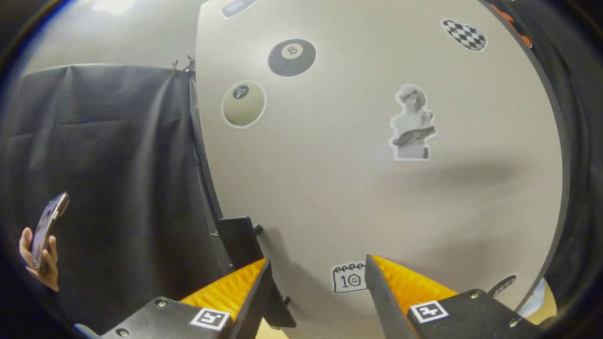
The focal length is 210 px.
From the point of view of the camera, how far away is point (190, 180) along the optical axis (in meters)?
0.58

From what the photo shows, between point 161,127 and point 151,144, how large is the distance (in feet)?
0.26

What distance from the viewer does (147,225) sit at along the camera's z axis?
0.44 metres

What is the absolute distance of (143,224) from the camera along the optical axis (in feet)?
1.44

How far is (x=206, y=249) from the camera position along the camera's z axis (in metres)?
0.56

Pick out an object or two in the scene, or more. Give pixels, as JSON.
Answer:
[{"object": "sticker-covered cabinet door", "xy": [377, 194]}]

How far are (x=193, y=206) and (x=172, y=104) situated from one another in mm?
388

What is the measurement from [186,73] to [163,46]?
201 mm

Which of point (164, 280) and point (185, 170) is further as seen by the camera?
point (185, 170)

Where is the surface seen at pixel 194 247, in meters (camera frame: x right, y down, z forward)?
(-0.317, 0.256, 0.530)

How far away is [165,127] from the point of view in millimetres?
560

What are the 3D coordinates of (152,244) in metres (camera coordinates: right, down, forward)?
(-0.403, 0.221, 0.436)

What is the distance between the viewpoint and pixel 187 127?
1.967ft

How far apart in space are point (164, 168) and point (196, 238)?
0.818 ft

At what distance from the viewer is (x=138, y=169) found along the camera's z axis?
465 millimetres

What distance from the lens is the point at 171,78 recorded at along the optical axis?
0.59 metres

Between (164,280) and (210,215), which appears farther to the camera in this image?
(210,215)

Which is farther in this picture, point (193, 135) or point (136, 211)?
point (193, 135)
